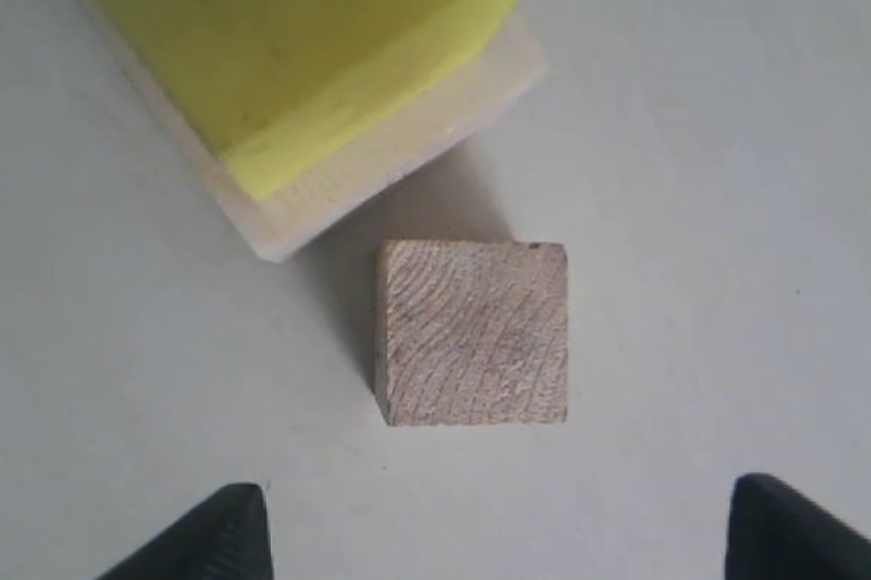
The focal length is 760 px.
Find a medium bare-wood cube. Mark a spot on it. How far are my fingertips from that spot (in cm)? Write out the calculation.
Where the fingertips would meet: pixel (499, 536), depth ≈ 12.0 cm
Medium bare-wood cube: pixel (473, 314), depth ≈ 20.0 cm
Forward = object depth − fingertip depth = 20.0 − 12.0 = 8.0 cm
Right of the fingertips ≈ -0.6 cm
Down from the fingertips ≈ -3.6 cm
Straight-line distance = √(forward² + right² + down²) = √(8.0² + (-0.6)² + (-3.6)²) = 8.8 cm
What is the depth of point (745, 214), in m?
0.27
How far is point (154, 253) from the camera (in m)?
0.23
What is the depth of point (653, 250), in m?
0.26
